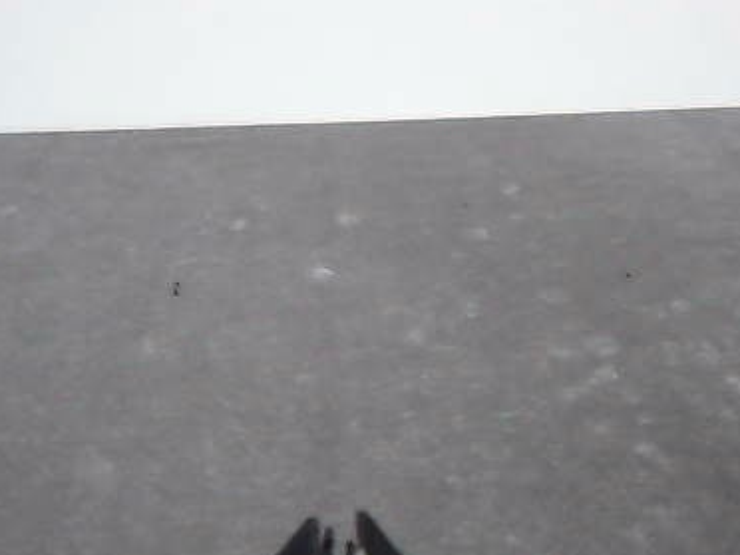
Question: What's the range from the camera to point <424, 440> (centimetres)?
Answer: Looks like 35.5 cm.

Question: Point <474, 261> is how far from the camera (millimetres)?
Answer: About 502 mm from the camera.

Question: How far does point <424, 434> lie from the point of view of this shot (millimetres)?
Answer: The depth is 360 mm.

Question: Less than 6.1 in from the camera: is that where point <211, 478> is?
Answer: no

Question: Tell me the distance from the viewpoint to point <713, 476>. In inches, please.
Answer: Estimated at 13.2 in.

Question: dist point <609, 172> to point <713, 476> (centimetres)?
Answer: The distance is about 32.7 cm.

